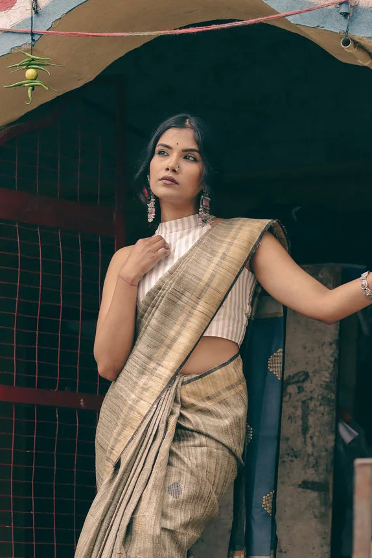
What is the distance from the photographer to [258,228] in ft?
14.9

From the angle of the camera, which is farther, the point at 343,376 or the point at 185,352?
the point at 343,376

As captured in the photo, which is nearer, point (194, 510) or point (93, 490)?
point (194, 510)

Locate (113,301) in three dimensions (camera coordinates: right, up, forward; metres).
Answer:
(-0.26, -0.08, 4.51)

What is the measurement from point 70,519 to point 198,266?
1.32 m

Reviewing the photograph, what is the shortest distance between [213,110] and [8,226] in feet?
7.32

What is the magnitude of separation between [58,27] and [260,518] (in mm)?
1921

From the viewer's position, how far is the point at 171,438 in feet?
14.2

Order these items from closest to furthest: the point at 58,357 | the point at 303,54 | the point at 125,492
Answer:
1. the point at 125,492
2. the point at 58,357
3. the point at 303,54

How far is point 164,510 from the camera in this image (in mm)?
4224

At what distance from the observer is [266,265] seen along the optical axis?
453 cm

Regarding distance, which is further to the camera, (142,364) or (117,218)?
(117,218)

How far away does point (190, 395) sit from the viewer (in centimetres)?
443

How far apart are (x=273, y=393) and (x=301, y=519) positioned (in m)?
0.98

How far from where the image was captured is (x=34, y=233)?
5143 millimetres

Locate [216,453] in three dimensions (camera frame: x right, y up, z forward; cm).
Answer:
(10, -60, 439)

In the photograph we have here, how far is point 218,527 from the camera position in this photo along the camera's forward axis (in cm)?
542

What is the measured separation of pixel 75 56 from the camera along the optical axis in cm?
485

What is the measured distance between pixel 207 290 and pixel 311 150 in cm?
267

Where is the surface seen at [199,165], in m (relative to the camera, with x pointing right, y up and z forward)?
(0.05, 0.42, 4.69)

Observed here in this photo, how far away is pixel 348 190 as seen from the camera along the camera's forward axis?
274 inches

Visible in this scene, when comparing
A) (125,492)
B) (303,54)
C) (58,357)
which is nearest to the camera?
(125,492)

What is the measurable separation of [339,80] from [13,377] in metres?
2.72
